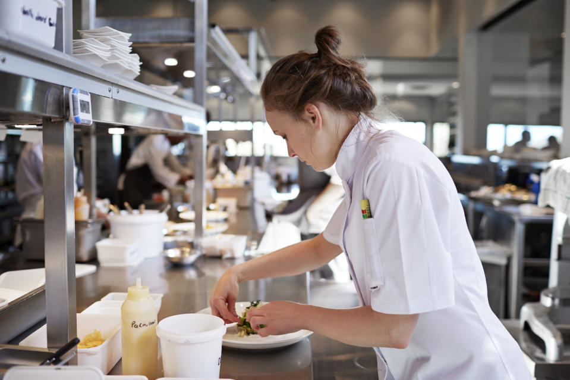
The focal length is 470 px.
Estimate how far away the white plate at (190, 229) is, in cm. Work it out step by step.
Edge pixels: (164, 228), (228, 228)
Real span ≈ 36.4 cm
Span in the image = 228 - 164 = 64 px
Depth = focal length · real span / span in the image = 470 · 36.4 / 64 = 267.3 cm
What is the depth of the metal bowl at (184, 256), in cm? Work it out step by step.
Edge pixels: (163, 254), (201, 254)
Real span ≈ 16.1 cm
Span in the image = 201 - 163 = 38 px
Depth = focal length · real span / span in the image = 470 · 16.1 / 38 = 199.1 cm
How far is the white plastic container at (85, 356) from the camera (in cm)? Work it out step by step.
Edge pixels: (36, 330), (120, 359)
Real span ≈ 19.5 cm
Span in the image = √((120 - 36)² + (359 - 330)²) = 89 px
Depth = focal length · real span / span in the image = 470 · 19.5 / 89 = 103.0 cm
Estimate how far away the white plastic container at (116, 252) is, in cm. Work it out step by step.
Edge pixels: (96, 252), (141, 252)
Real span ≈ 18.8 cm
Span in the image = 141 - 96 = 45 px
Depth = focal length · real span / span in the image = 470 · 18.8 / 45 = 196.4 cm
